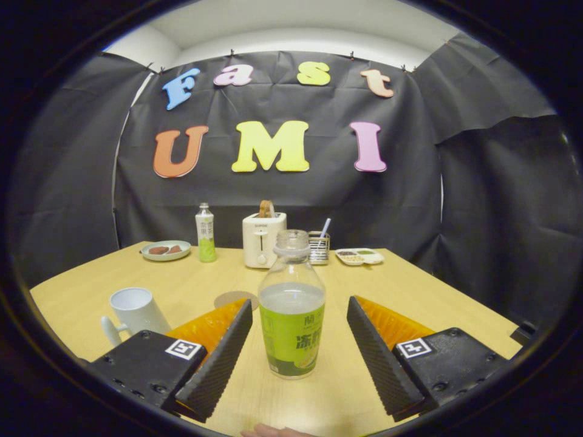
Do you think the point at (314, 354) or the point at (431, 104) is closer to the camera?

point at (314, 354)

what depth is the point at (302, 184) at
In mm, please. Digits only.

816

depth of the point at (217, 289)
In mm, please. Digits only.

402

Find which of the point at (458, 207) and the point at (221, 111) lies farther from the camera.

point at (221, 111)

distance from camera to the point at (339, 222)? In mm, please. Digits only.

829

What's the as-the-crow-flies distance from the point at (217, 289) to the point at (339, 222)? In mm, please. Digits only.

596

